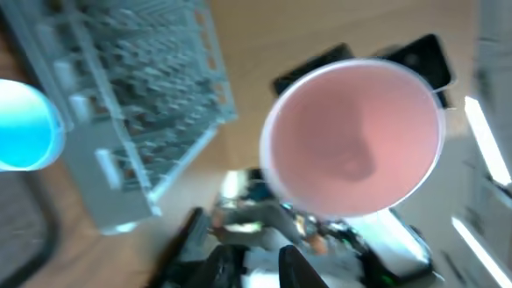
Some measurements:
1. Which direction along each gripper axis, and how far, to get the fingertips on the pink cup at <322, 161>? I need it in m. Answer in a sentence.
The three-part move needed to put the fingertips on the pink cup at <322, 161> is 0.039 meters right, 0.001 meters up and 0.071 meters forward.
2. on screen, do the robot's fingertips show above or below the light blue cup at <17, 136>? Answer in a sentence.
The robot's fingertips appear below the light blue cup at <17, 136> in the image.
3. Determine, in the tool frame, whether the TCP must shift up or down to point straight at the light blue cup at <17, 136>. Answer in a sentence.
In the tool frame, the vertical direction toward the light blue cup at <17, 136> is down.
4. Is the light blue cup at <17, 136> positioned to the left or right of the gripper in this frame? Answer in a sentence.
Compared with the jaws, the light blue cup at <17, 136> is off to the left.
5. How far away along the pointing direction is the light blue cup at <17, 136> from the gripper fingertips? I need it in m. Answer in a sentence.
The light blue cup at <17, 136> lies ahead of the gripper tips, along the gripper axis, by 0.168 meters.
